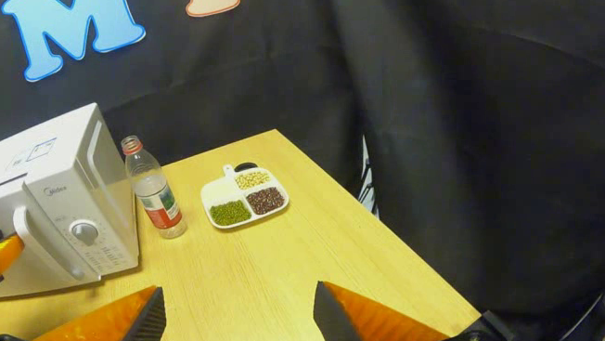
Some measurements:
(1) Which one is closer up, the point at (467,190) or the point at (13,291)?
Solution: the point at (13,291)
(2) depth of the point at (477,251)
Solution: about 71.1 centimeters
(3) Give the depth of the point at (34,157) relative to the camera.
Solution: about 30.2 centimeters
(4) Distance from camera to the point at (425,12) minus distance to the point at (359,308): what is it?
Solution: about 42.7 centimeters
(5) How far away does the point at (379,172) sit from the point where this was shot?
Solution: about 84.7 centimeters
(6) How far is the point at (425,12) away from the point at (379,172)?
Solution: about 51.0 centimeters
